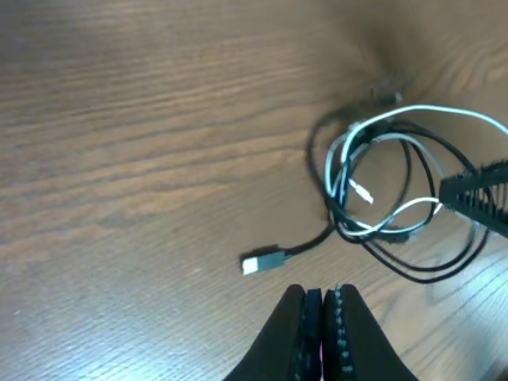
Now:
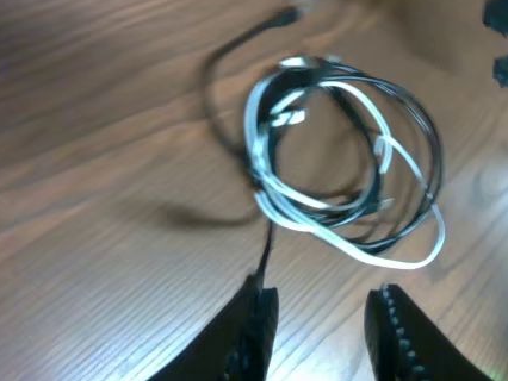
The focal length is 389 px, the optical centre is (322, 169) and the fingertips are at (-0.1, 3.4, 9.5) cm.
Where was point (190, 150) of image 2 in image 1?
[292, 167]
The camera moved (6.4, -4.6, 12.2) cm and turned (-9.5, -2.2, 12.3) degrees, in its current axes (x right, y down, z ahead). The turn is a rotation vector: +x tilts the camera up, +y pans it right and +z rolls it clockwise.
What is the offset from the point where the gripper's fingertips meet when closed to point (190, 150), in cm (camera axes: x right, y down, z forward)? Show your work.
Same point in image 1: (292, 167)
Lens distortion: small
Without the rotation = (292, 167) rotated by (9.5, 2.2, -12.3) degrees = (300, 107)
Shift in x = 300 - 190 = 110 px
Pixels from centre = 300 - 322 = -22 px
Depth = (focal length * move right - pixels from centre * move ahead) / shift = (389 * 6.4 - (-22) * 12.2) / 110 = (2489.6 - (-268.4)) / 110 = 2758 / 110 = 25.1 cm
Right of the camera = (x - centre x) * depth / focal length = (190 - 322) * 25.1 / 389 = -8.5 cm
Down from the camera = (y - centre y) * depth / focal length = (150 - 169) * 25.1 / 389 = -1.2 cm
Offset = (right, down, depth) - fingertips = (-8.5, -1.2, 25.1) - (-0.1, 3.4, 9.5) = (-8.4, -4.6, 15.6) cm
Between the fingers? no
